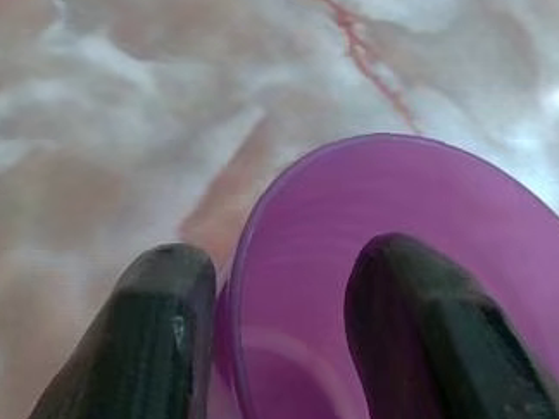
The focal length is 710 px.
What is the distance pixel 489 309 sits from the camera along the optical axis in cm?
7.4

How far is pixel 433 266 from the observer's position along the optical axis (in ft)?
0.277

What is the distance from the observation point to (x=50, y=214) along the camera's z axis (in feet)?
0.626

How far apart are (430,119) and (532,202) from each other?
4.30 inches

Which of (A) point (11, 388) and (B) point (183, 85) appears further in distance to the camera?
(B) point (183, 85)

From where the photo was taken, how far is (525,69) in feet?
0.880

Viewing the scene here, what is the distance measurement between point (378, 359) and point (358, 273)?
0.044ft

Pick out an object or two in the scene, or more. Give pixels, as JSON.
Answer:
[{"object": "purple cup", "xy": [535, 328]}]

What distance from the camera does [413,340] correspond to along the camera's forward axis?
0.076m

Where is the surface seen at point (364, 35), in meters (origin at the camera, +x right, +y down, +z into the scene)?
(0.030, -0.062, 0.257)

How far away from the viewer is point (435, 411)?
68 mm

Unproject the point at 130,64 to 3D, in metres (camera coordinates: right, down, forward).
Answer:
(-0.048, -0.046, 0.224)

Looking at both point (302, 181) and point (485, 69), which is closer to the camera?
point (302, 181)

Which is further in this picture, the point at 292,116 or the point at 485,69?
the point at 485,69

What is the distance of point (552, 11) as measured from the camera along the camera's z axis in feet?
0.950

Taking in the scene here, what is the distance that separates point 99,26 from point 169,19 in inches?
0.96

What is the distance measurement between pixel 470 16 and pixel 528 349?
0.752ft

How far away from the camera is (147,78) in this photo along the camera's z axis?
22.3cm
